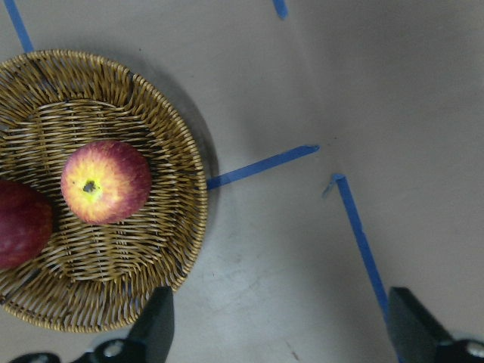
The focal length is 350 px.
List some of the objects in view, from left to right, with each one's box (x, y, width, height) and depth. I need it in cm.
brown wicker basket: [0, 50, 208, 282]; 34.7 cm
red apple: [0, 180, 53, 88]; 29.3 cm
blue tape strip: [4, 0, 30, 53]; 32.9 cm
red apple: [61, 140, 90, 85]; 27.0 cm
blue tape strip: [207, 145, 113, 45]; 33.4 cm
blue tape strip: [323, 174, 65, 149]; 33.0 cm

